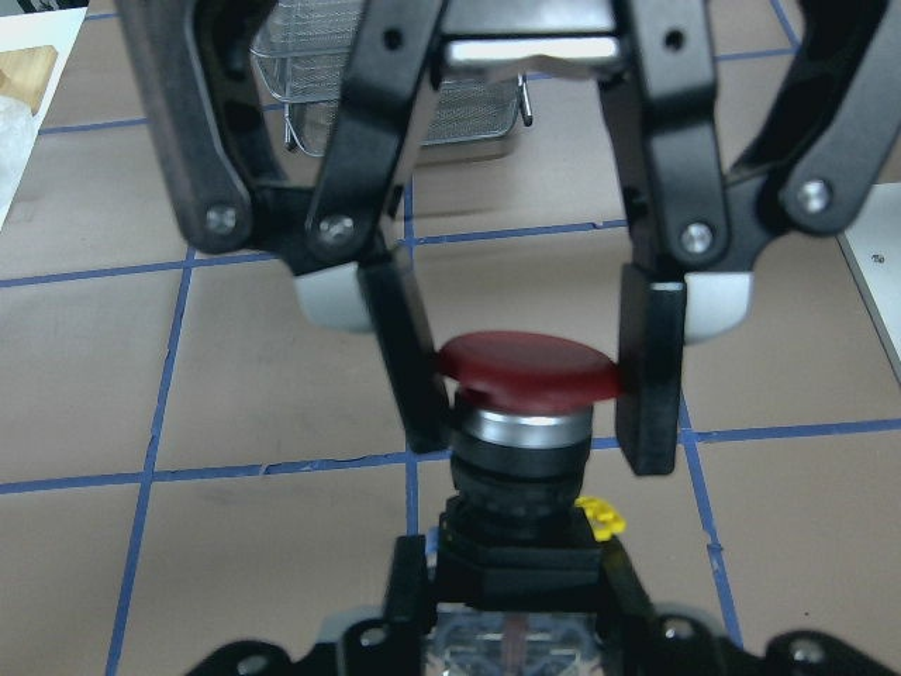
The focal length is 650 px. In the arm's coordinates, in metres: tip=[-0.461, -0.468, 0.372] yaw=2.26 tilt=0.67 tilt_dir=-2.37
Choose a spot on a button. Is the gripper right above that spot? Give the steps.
Button: at (528, 369)
Going straight down, the gripper lands at: (505, 574)
Error right in the picture ≈ 0.007 m
Error up in the picture ≈ 0.028 m
Picture right, in the arm's axes = (cos(yaw), sin(yaw)) = (cos(2.26), sin(2.26)) = (-0.636, 0.772)
Picture up, in the arm's axes = (-sin(yaw), cos(yaw)) = (-0.772, -0.636)
Move = error right * picture right + error up * picture up = 0.007 * (-0.636, 0.772) + 0.028 * (-0.772, -0.636) = (-0.026, -0.012) m
Goal = tip + move = (-0.461, -0.468) + (-0.026, -0.012) = (-0.487, -0.480) m
Length of the move = sqrt((-0.026)^2 + (-0.012)^2) = 0.029 m
Lined up (within 0.02 m)? 0.029 >= 0.02, so no
